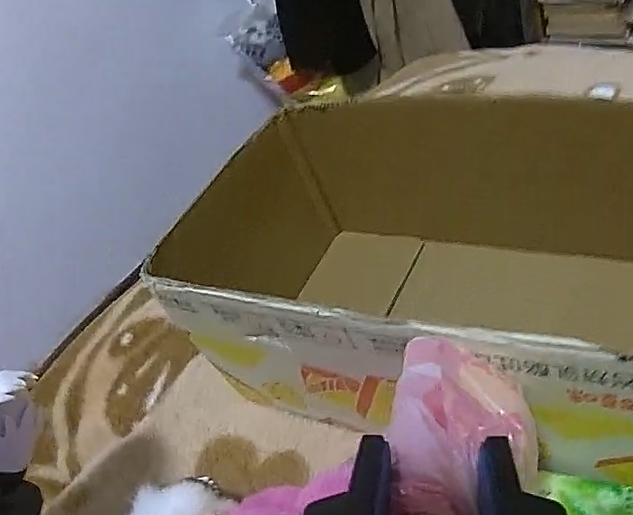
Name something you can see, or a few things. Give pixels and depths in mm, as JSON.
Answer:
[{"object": "green packet", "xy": [596, 499], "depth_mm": 185}]

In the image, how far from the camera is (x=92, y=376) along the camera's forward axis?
1.385 ft

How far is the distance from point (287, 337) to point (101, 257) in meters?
1.09

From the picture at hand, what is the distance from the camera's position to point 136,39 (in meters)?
1.13

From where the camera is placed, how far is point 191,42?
1.21 meters

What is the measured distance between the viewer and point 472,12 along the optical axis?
45.41 inches

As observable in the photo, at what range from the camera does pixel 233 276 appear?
32.4 centimetres

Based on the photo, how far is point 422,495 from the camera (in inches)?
4.08

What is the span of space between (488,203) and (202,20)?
1100mm

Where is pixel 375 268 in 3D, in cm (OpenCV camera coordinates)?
(3.8, 0.7, 36.6)

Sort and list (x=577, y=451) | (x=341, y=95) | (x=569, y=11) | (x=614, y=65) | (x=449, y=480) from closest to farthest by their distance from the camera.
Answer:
(x=449, y=480) → (x=577, y=451) → (x=614, y=65) → (x=569, y=11) → (x=341, y=95)

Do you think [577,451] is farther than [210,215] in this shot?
No

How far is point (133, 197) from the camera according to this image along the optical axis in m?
1.23

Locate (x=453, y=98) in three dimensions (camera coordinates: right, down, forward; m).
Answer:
(0.068, -0.084, 0.278)

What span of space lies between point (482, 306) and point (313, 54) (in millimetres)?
986

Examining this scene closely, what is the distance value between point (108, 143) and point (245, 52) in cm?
35.7

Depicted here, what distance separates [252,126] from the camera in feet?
4.56

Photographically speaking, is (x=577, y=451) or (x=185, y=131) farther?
(x=185, y=131)
